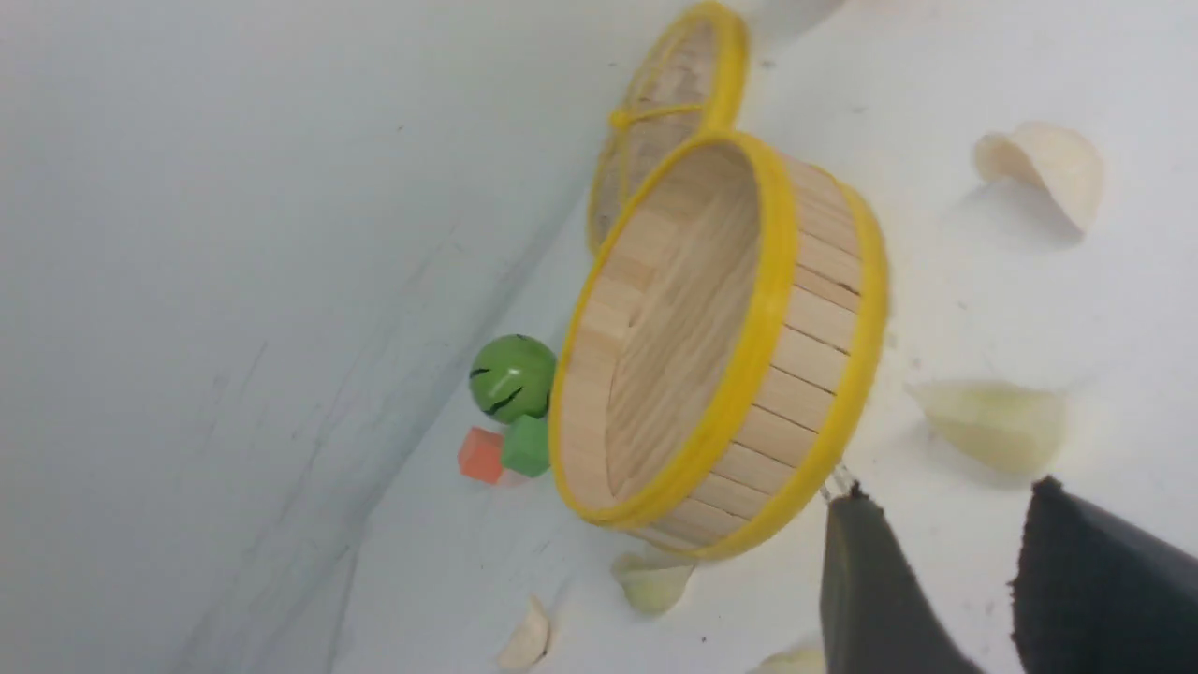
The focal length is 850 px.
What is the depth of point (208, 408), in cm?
103.0
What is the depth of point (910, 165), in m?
0.402
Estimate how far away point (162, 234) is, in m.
0.861
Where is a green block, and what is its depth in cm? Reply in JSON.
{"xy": [526, 436], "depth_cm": 67.2}
